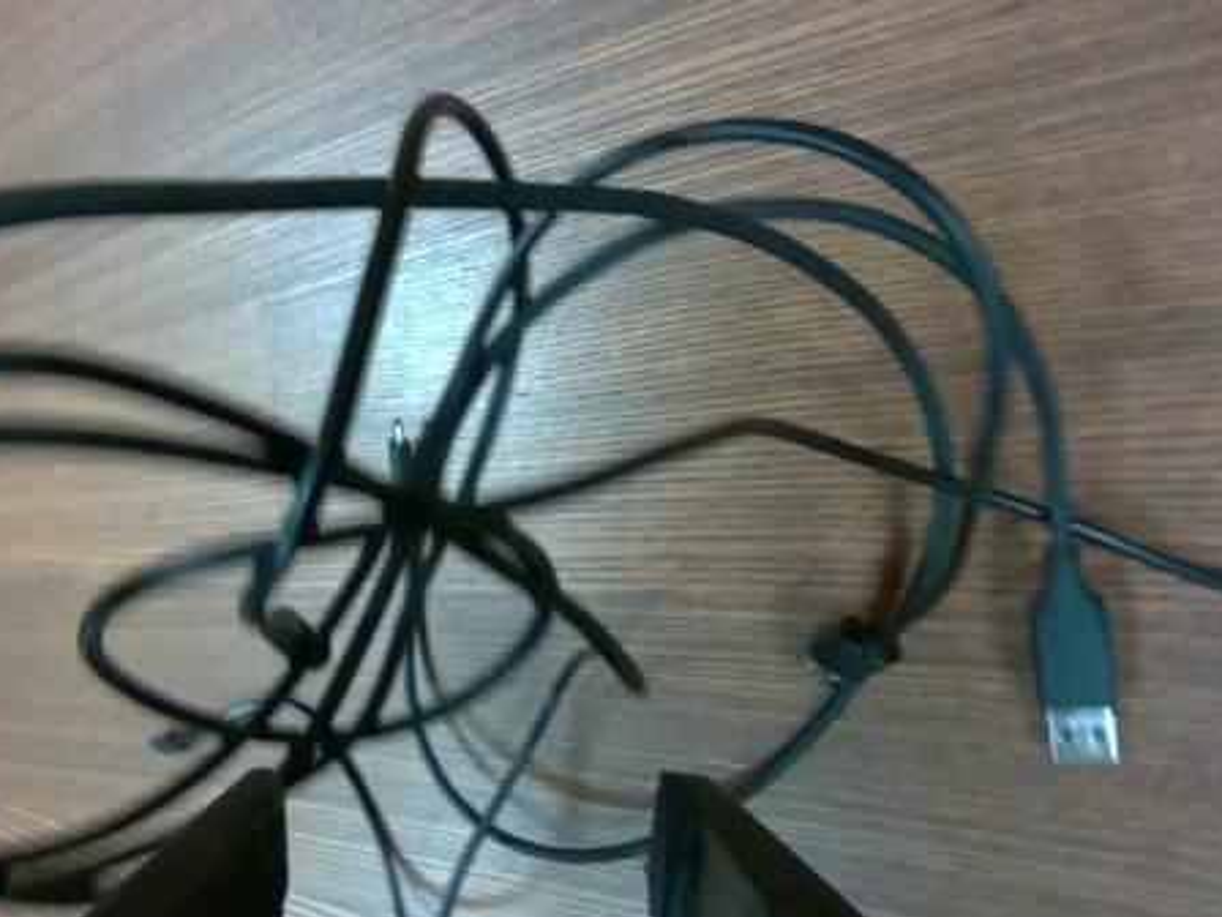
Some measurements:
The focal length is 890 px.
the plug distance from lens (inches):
7.5
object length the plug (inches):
1.9
